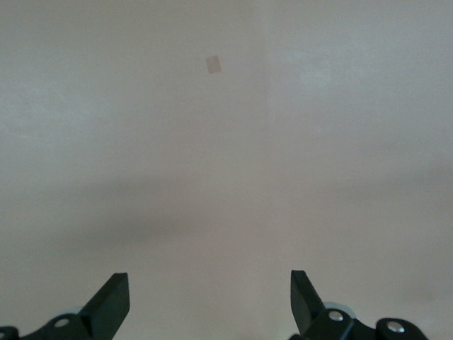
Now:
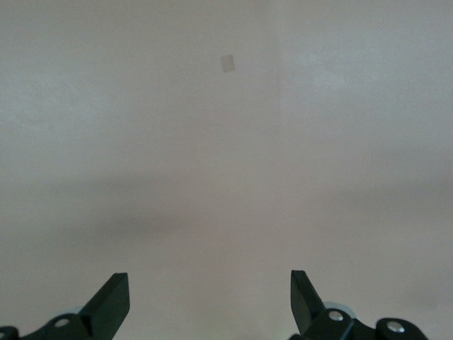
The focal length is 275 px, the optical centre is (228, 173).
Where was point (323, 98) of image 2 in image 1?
[310, 96]
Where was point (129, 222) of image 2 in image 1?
[122, 227]
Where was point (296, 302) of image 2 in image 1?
on the gripper
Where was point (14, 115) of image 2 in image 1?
[3, 124]
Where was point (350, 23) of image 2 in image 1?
[335, 19]
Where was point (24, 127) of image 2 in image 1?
[13, 136]
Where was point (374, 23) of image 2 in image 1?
[359, 19]
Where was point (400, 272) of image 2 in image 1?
[396, 267]
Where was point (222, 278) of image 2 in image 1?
[217, 279]
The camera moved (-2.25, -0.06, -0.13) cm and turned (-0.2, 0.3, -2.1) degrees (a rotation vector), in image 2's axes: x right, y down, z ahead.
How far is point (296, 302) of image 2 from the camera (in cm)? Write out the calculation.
Same point in image 1: it moves with the camera, so can't triangulate
Estimated depth ~ 14.3 cm
